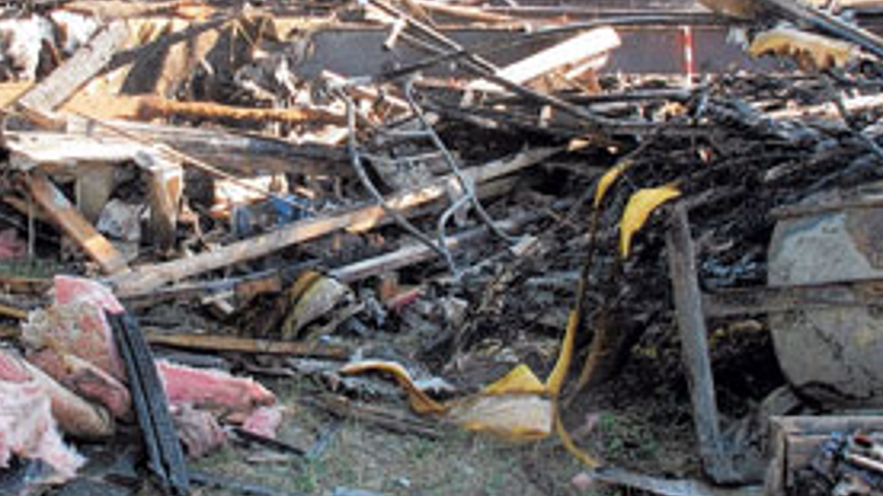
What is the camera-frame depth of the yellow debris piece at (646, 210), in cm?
486.7
